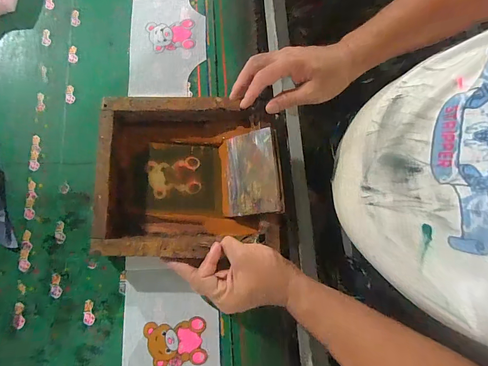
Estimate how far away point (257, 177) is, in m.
0.426
